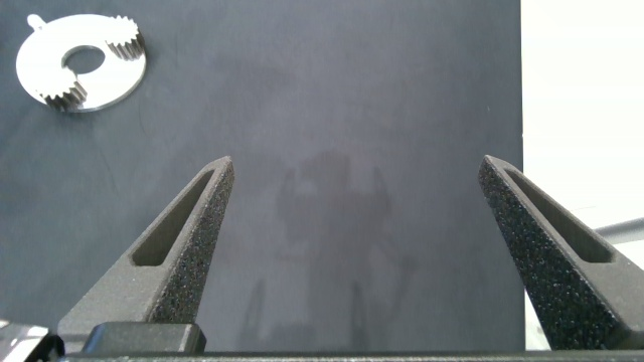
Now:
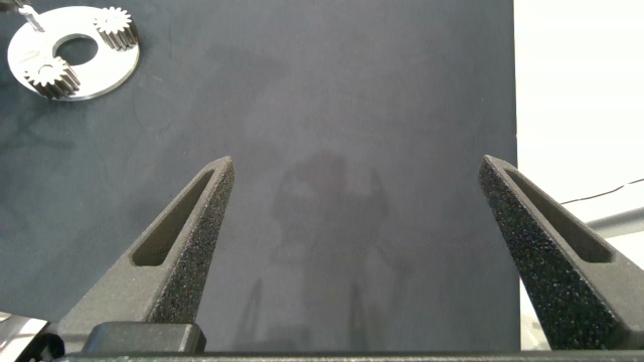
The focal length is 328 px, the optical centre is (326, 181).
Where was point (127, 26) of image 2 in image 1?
[134, 38]
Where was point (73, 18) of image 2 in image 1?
[81, 28]
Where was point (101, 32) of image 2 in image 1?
[109, 44]
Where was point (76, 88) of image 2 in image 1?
[84, 99]
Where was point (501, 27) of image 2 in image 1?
[508, 34]
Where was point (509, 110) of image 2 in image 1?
[516, 118]
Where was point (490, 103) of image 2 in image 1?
[497, 111]
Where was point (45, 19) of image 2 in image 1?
[53, 29]
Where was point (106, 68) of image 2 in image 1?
[113, 79]
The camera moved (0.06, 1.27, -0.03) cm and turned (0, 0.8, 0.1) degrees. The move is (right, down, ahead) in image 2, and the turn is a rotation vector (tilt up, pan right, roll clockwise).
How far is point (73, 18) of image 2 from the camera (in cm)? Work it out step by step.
In image 1: (81, 28)
Lens distortion: small
Without the rotation = (81, 28) rotated by (0, -0.8, -0.1) degrees = (74, 27)
Shift in y = 27 - 18 = 9 px, too small to triangulate
Depth by eye: about 41.4 cm
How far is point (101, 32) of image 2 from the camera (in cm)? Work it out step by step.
In image 1: (109, 44)
Lens distortion: small
Without the rotation = (109, 44) rotated by (0, -0.8, -0.1) degrees = (102, 43)
Shift in y = 43 - 32 = 11 px
Pixels from centre = 43 - 181 = -138 px
Depth = (focal length * move down - pixels from centre * move ahead) / shift = (328 * 1.27 - (-138) * (-0.03)) / 11 = (416.56 - 4.14) / 11 = 412.42 / 11 = 37.5 cm
